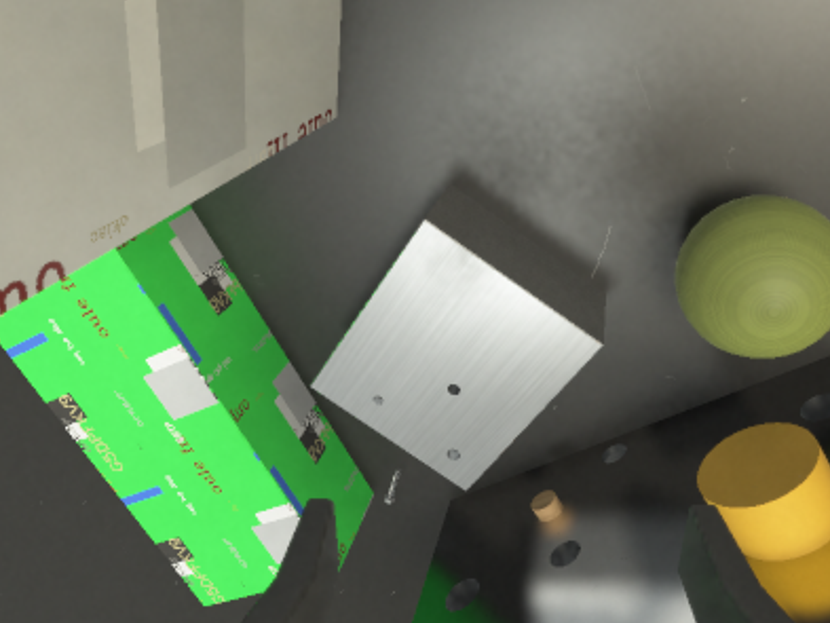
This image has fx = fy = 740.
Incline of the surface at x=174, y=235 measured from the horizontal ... 90°
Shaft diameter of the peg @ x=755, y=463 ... 1.5 inches
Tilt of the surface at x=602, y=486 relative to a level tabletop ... 90°
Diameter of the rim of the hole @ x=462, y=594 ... 0.6 inches
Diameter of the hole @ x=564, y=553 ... 0.5 inches
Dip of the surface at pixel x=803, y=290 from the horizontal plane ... 22°
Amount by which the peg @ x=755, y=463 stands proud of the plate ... 0.9 inches
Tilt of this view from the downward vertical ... 30°
